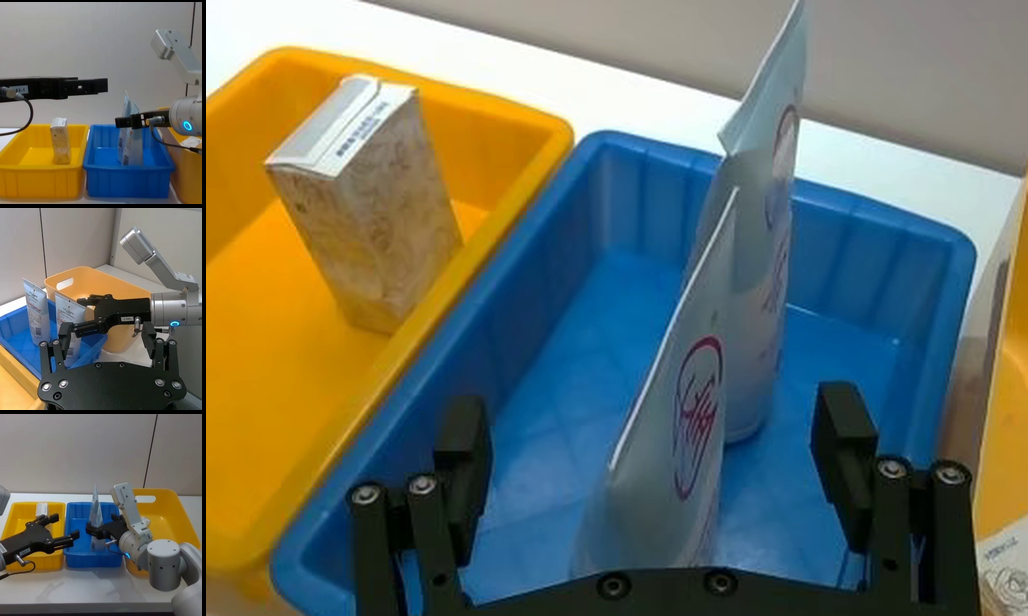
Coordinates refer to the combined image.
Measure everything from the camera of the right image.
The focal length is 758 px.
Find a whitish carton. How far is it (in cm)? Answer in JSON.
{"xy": [363, 201], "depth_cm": 28.1}
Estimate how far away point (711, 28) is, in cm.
44.0
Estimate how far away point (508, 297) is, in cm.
29.3
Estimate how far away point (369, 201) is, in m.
0.285
